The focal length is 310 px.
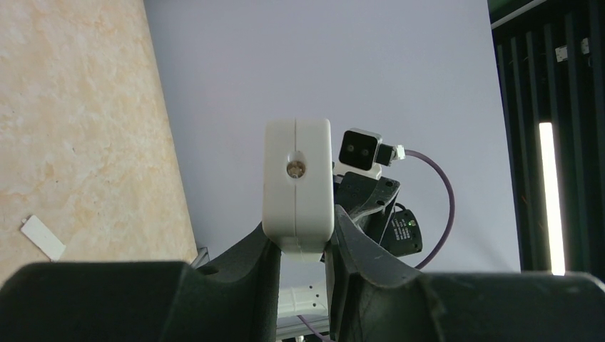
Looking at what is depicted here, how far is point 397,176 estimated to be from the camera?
2.996 feet

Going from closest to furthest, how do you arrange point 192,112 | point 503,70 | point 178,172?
point 178,172
point 192,112
point 503,70

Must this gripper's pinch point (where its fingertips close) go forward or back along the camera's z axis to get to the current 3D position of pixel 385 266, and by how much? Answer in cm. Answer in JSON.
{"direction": "back", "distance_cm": 6.8}

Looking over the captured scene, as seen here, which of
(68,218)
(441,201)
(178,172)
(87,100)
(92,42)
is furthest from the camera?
(441,201)

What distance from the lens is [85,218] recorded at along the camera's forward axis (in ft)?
1.423

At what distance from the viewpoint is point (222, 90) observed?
86.2 cm

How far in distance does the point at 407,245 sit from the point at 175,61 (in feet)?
2.572

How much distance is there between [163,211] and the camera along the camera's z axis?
681mm

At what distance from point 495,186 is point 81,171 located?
40.29 inches

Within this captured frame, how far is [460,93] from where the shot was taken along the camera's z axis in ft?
2.941

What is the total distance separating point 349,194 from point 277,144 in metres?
0.242

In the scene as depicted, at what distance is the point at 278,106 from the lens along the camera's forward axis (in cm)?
87.4

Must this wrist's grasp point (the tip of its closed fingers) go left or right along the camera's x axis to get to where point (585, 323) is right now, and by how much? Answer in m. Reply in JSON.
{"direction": "right", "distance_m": 0.028}

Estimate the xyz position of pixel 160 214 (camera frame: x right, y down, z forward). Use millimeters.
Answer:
(-319, 94, 668)

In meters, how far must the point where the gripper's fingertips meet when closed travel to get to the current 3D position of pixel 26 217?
0.372

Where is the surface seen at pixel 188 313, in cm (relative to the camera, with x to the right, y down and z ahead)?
(-1.3, 1.6, 3.4)

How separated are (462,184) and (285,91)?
0.595m

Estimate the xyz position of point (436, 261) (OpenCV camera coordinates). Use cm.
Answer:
(39.9, 27.8, 94.7)

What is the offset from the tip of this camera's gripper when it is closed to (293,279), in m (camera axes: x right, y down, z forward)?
(-0.041, 0.303, 0.762)

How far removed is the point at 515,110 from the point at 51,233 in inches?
119.72

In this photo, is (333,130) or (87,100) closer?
(87,100)

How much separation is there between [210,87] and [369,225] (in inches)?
27.44

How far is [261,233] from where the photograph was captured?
10.7 centimetres

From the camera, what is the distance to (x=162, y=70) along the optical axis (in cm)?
84.7

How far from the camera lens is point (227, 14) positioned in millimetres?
843

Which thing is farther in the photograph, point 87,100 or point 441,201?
point 441,201

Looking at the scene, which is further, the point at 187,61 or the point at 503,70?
the point at 503,70
